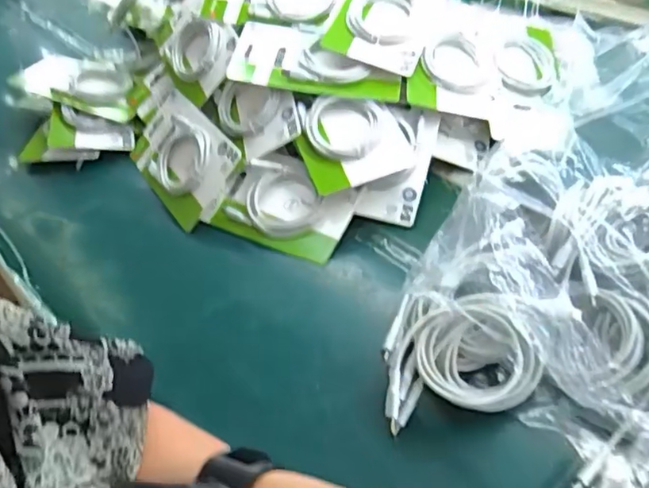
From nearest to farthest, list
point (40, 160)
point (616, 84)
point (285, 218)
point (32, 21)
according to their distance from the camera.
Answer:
point (616, 84) → point (285, 218) → point (40, 160) → point (32, 21)

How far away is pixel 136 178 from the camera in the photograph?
0.666 meters

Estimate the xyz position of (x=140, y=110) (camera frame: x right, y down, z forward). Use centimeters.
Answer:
(-23.4, -16.9, 73.8)

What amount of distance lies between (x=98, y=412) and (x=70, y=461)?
2.7 cm

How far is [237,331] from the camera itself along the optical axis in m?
0.521

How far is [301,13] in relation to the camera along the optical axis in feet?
2.238

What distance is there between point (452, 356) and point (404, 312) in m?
0.049

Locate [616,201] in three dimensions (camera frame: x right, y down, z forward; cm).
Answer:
(23.3, -3.4, 48.3)

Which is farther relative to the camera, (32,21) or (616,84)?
(32,21)

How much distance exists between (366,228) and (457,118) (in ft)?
0.526

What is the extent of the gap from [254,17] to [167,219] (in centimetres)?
25.9

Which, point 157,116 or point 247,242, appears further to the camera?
point 157,116

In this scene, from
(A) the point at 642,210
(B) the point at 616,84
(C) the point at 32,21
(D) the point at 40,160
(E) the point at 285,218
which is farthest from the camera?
(C) the point at 32,21

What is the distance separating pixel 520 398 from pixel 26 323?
32.4 centimetres

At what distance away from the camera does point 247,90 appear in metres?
0.669

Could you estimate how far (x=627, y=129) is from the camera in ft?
1.673

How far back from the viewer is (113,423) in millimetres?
314

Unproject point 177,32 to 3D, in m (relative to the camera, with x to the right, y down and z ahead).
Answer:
(-0.189, -0.271, 0.743)

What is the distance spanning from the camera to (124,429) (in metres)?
0.316

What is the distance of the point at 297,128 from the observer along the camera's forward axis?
611 mm

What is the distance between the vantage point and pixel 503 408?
42.9 centimetres

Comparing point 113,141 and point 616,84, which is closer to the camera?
point 616,84

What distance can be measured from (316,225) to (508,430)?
254 millimetres
